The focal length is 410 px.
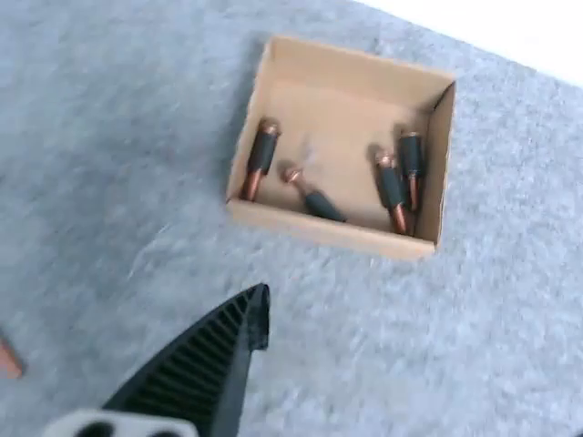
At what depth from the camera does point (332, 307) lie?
0.324 metres

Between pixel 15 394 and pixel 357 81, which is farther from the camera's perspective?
pixel 357 81

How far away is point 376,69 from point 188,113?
0.544 ft

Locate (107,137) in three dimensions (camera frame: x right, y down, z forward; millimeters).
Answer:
(-165, -68, 348)

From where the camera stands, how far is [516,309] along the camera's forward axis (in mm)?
337

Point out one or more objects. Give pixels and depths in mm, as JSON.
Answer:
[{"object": "small copper-coloured scrap", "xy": [6, 360], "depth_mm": 287}]

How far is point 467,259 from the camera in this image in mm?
345

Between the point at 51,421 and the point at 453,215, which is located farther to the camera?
the point at 453,215

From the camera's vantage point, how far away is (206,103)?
0.366 m

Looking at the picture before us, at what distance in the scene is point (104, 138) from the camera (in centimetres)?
34.7

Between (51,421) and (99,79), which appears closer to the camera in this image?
(51,421)

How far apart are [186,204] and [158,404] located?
10.65 inches

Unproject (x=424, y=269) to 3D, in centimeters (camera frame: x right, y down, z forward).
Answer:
(10.1, 4.2, 34.0)

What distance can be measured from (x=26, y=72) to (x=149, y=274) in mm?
215

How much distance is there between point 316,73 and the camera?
35.9 centimetres

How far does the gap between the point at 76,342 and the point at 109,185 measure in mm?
123

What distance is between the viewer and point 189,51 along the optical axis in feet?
1.244

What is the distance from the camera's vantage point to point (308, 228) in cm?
30.2
